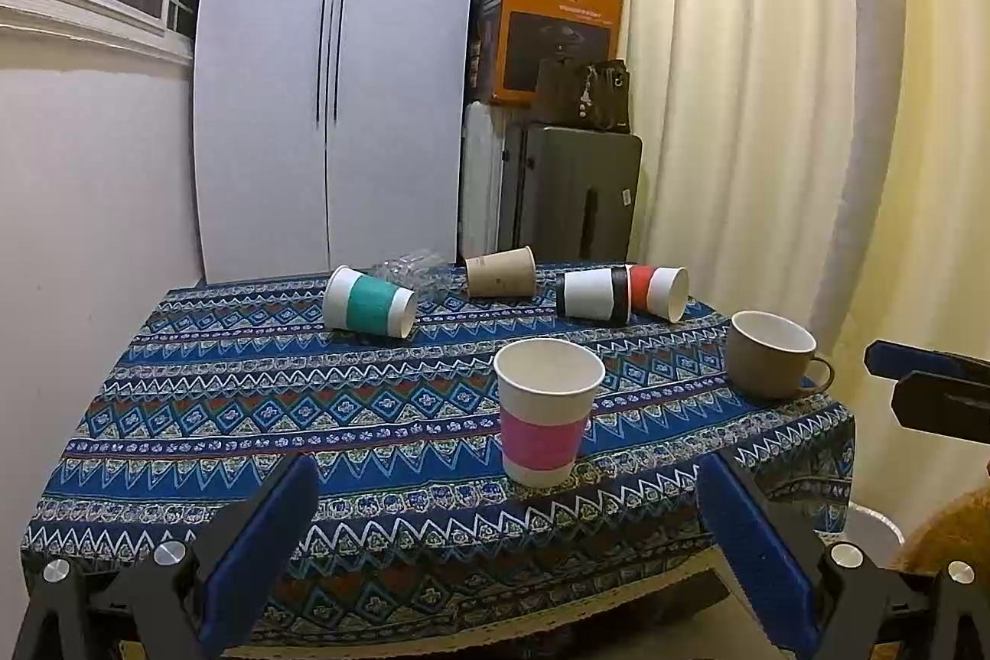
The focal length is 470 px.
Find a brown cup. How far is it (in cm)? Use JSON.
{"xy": [509, 273], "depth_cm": 61.7}
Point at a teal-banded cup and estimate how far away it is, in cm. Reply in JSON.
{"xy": [364, 304], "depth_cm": 49.0}
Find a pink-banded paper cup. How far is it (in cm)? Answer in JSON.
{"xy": [535, 449], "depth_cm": 31.2}
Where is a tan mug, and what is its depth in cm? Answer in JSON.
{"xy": [768, 352], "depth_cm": 41.7}
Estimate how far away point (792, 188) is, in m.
0.91
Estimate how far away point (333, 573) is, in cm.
25.5
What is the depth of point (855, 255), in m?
0.76
